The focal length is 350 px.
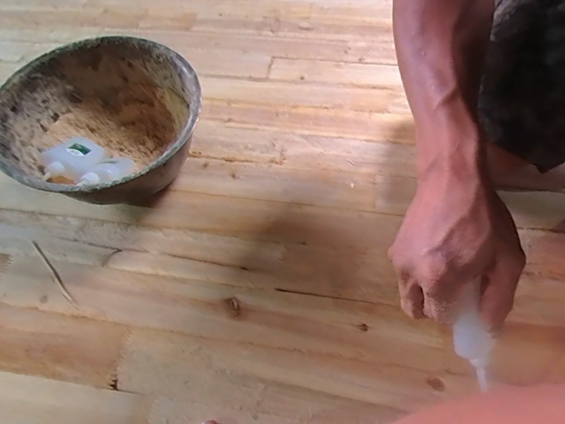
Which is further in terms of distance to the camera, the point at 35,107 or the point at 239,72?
the point at 239,72

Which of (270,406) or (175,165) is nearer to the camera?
(270,406)

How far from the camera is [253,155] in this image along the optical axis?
1.626 ft

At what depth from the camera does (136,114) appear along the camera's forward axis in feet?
1.682

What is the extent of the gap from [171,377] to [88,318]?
120mm

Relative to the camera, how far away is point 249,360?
348 millimetres

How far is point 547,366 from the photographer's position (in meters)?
0.340

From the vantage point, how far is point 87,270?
0.419 m

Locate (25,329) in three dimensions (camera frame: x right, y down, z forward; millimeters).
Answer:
(-282, 129, 383)

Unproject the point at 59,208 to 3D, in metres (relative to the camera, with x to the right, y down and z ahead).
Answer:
(-0.298, -0.004, 0.466)

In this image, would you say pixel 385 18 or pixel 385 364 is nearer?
pixel 385 364

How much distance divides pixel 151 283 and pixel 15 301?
15.8cm

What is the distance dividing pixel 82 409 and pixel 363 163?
16.70 inches

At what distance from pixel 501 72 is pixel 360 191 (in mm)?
196

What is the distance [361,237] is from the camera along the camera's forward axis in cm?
41.8

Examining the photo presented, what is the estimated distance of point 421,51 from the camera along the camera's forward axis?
0.985 ft

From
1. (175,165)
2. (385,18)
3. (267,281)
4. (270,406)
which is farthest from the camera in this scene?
(385,18)

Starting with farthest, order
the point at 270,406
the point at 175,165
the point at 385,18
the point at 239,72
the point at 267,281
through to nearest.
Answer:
the point at 385,18
the point at 239,72
the point at 175,165
the point at 267,281
the point at 270,406

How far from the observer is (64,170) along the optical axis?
43.7 cm

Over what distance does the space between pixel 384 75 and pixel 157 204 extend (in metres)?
0.417

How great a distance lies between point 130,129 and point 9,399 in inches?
13.83

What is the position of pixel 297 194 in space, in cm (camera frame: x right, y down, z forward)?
(2.0, -2.2, 45.6)

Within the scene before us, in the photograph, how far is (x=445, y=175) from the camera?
268mm
